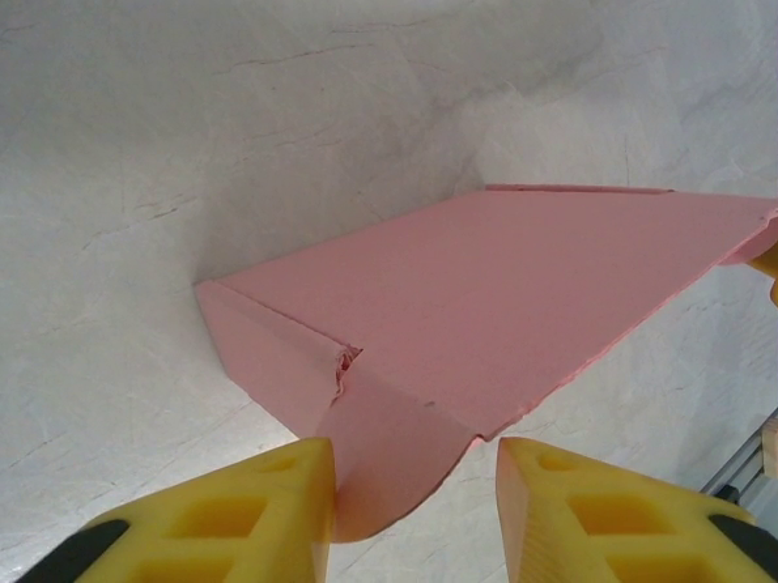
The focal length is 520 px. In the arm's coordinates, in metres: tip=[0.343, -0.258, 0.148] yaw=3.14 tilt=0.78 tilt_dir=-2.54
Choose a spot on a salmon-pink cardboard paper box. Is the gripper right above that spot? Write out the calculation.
Salmon-pink cardboard paper box: pixel (405, 337)
Where the gripper would land: (415, 465)
Error right in the picture ≈ 0.015 m
Error up in the picture ≈ 0.019 m
Picture right, in the arm's axes = (cos(yaw), sin(yaw)) = (cos(3.14), sin(3.14)) = (-1.000, 0.002)
Picture up, in the arm's axes = (-sin(yaw), cos(yaw)) = (-0.002, -1.000)
Move = error right · picture right + error up · picture up = 0.015 · (-1.000, 0.002) + 0.019 · (-0.002, -1.000) = (-0.015, -0.019) m
Goal = tip + move = (0.343, -0.258) + (-0.015, -0.019) = (0.328, -0.277) m
Distance to move = √((-0.015)² + (-0.019)²) = 0.024 m
Lined up (within 0.02 m)? 0.024 ≥ 0.02, so no
